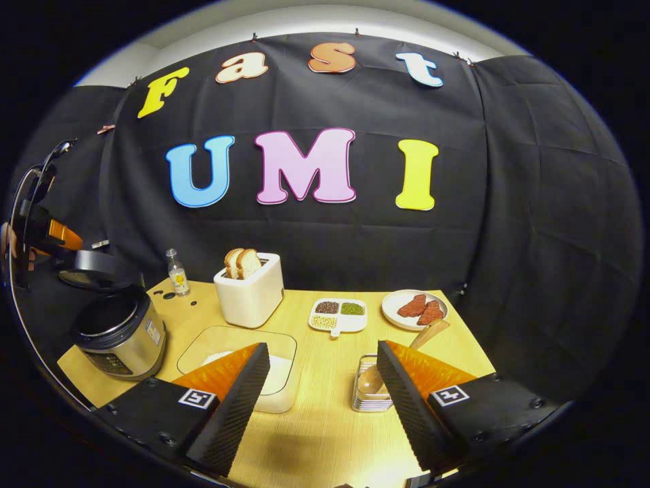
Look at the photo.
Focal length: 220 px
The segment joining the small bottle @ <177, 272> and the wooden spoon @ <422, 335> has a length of 74.0 cm.
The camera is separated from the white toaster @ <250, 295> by 49.5 cm.
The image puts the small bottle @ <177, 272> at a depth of 61.8 cm.
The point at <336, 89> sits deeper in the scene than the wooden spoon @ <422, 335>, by 35.5 cm.
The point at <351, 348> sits 44.8 cm from the camera.
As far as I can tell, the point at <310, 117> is 64.9 cm from the camera.
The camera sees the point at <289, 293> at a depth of 72.2 cm.
